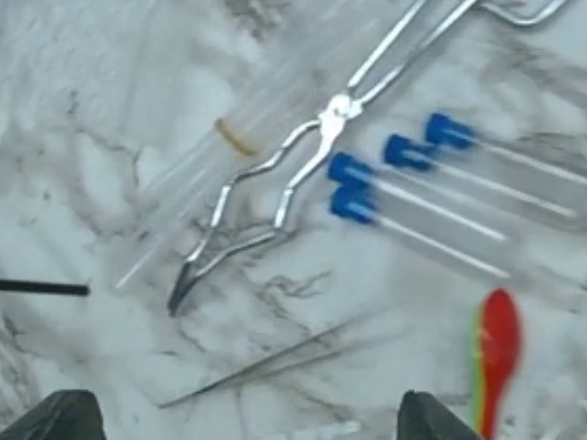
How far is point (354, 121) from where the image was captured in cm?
39.5

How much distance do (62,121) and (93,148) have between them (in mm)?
26

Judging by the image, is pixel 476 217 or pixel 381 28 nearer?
pixel 476 217

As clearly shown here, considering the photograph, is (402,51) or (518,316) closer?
(518,316)

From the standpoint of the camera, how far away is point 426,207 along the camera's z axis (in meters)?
0.373

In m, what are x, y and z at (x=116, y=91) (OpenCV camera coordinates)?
(-0.087, -0.062, 0.454)

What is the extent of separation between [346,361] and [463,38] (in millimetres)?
140

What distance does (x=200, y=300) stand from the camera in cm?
41.6

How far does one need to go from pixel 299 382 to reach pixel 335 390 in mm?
17

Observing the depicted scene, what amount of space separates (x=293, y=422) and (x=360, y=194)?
101mm

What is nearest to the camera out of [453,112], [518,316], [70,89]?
[518,316]

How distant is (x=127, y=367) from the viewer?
429 mm

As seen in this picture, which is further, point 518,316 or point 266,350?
point 266,350

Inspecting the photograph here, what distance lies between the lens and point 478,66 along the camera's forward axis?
375 mm

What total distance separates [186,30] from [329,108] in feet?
0.289

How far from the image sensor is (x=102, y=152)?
0.453 metres

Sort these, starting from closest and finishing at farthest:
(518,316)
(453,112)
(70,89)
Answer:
(518,316)
(453,112)
(70,89)

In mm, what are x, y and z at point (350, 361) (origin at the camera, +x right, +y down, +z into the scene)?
(24, 59, 380)

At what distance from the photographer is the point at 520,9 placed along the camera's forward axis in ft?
1.217

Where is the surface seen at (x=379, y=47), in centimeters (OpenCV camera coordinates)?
(3.6, -7.2, 39.4)

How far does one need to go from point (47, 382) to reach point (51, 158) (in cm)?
11.3

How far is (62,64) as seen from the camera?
1.548ft

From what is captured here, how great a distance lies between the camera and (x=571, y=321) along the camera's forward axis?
34.3cm
